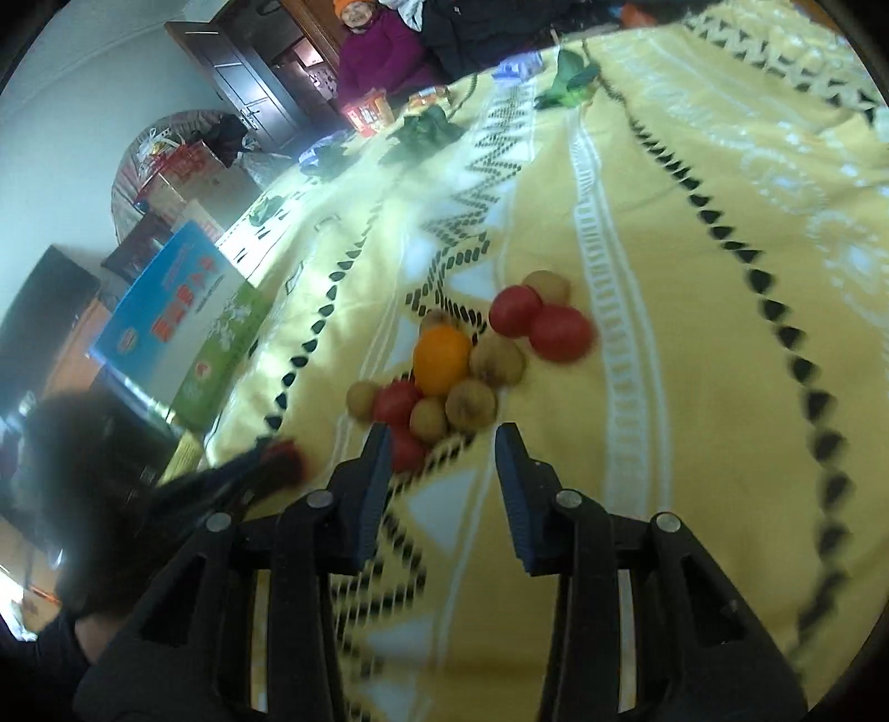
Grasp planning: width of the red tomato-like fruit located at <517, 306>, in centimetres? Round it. Around 2 centimetres
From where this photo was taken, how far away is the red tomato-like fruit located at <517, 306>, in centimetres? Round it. Around 17 centimetres
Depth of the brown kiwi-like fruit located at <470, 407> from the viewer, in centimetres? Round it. Around 16 centimetres
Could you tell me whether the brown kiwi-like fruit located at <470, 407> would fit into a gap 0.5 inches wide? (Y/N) N
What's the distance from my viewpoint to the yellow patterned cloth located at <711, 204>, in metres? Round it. Around 0.15 metres
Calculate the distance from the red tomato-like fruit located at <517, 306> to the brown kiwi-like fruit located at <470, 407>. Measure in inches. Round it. Around 2 inches
